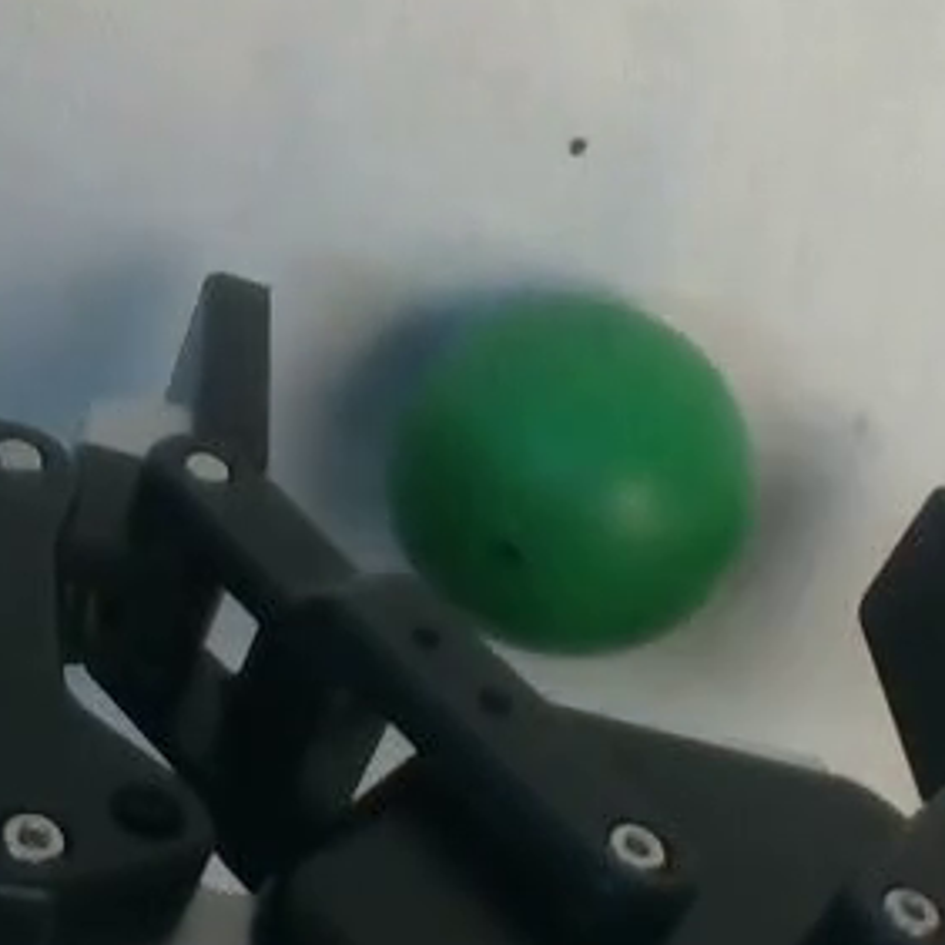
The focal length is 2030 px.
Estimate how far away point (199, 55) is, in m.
0.24
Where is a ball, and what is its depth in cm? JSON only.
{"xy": [574, 474], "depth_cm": 23.3}
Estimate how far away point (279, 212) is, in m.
0.25
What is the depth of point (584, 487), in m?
0.23
